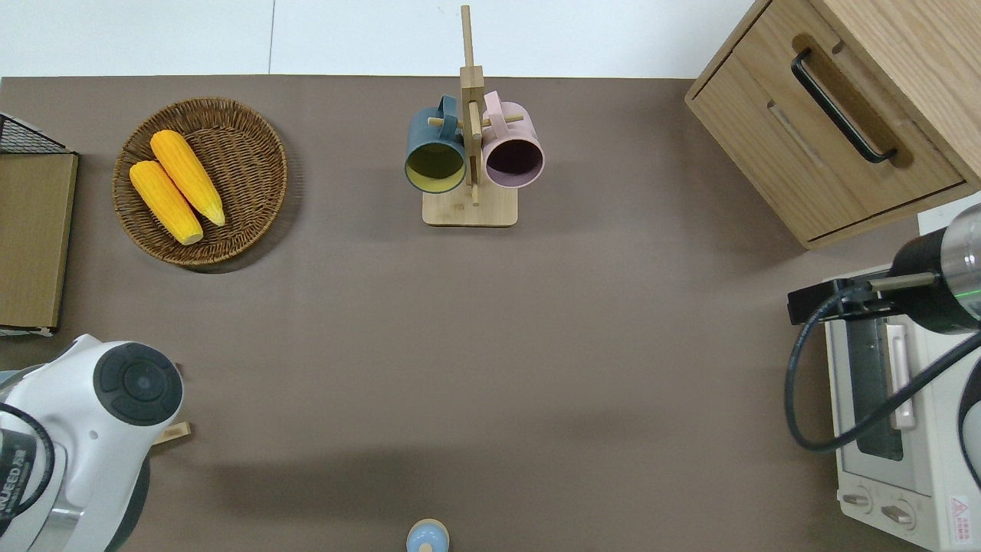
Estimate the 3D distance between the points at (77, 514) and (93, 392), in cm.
8.5
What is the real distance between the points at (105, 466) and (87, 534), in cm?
4.7
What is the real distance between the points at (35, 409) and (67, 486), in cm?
7.3
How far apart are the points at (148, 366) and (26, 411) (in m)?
0.093
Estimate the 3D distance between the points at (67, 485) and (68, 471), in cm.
1.1
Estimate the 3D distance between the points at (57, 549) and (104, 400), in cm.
10.1
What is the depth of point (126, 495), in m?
0.405
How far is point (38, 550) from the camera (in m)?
0.357
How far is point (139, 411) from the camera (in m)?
0.398
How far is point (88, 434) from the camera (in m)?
0.383
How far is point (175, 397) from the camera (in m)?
0.430
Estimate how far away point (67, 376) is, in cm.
39.5
